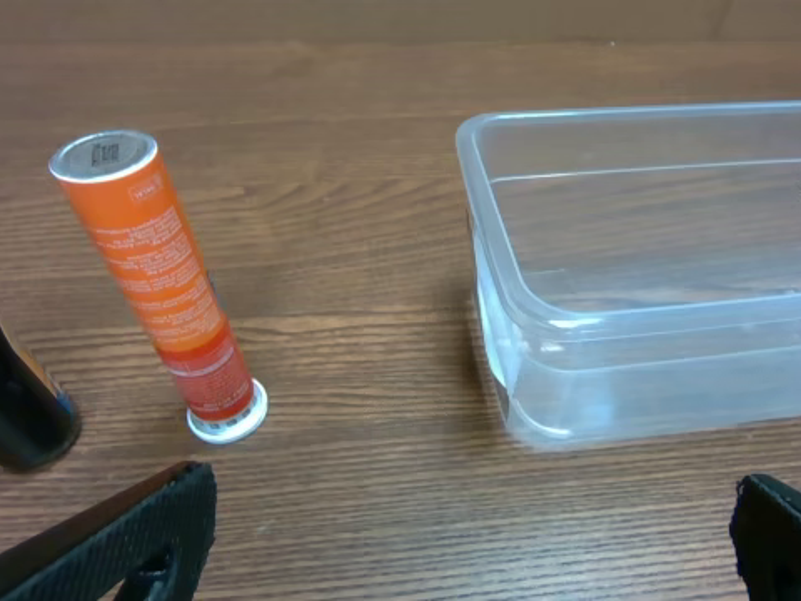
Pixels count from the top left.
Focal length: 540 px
lateral offset of the dark brown bottle from the gripper fingers in cm? -> 17.5 to the left
Which side would I find the container near (728, 284) on relative to my fingers, left or right? -> right
How far forward must the end effector still travel before its fingertips come level with the dark brown bottle in cm? Leave out the unit. -> 9.2
Give me the range from the camera to the container near (728, 284). In cm, please. Leave out the unit. -> 32.4
